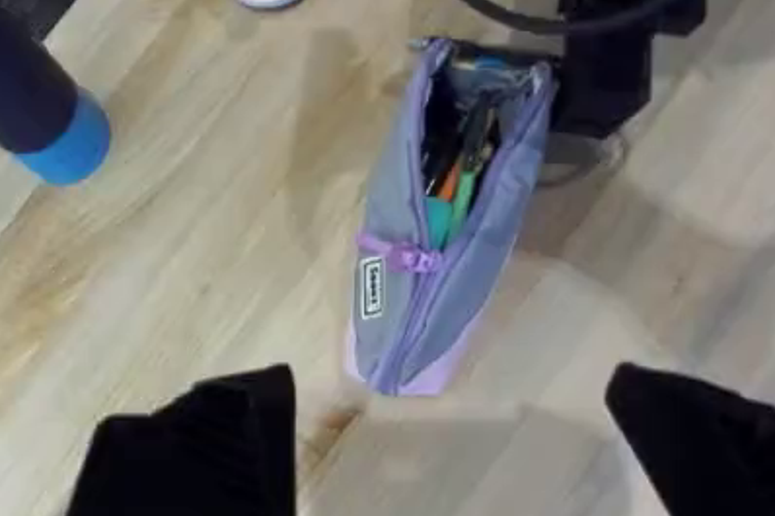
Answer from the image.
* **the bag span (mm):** 236
